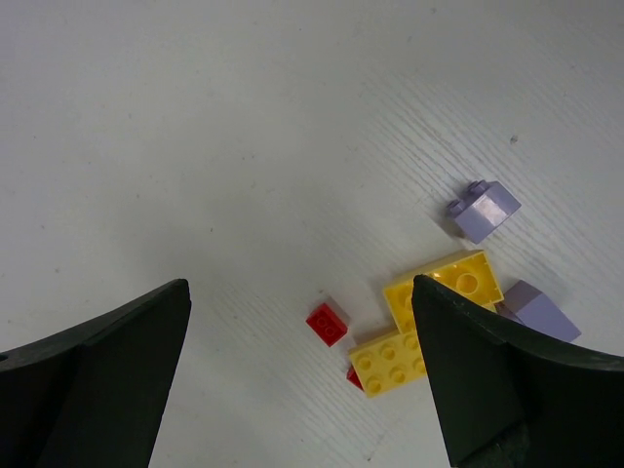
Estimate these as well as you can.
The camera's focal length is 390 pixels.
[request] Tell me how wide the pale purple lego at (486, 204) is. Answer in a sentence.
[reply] A gripper closing on the pale purple lego at (486, 204) needs an opening of about 3.1 centimeters.
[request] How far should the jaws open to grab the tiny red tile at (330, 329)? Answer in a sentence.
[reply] The tiny red tile at (330, 329) is approximately 2.4 centimeters in width.
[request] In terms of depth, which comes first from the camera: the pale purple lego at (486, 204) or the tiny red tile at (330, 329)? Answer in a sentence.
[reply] In the comparison between the pale purple lego at (486, 204) and the tiny red tile at (330, 329), the closer to the camera is the pale purple lego.
